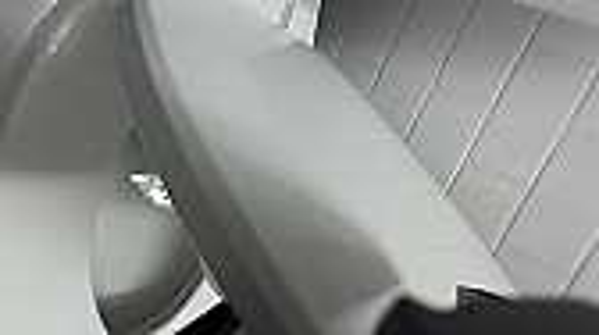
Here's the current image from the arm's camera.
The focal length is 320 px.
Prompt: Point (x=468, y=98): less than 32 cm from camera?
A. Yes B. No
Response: B

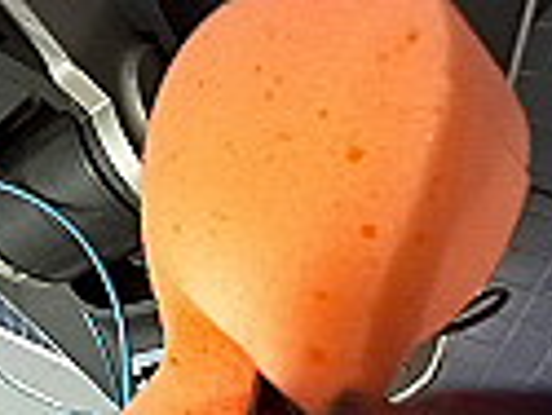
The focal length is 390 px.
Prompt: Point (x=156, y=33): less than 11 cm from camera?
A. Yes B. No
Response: B

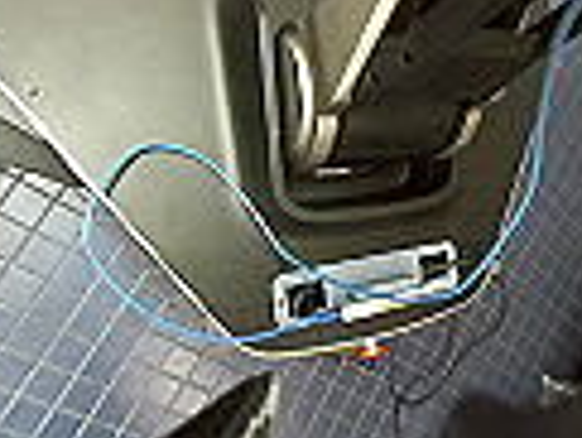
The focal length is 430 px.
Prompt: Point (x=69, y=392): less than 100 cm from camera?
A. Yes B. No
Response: A

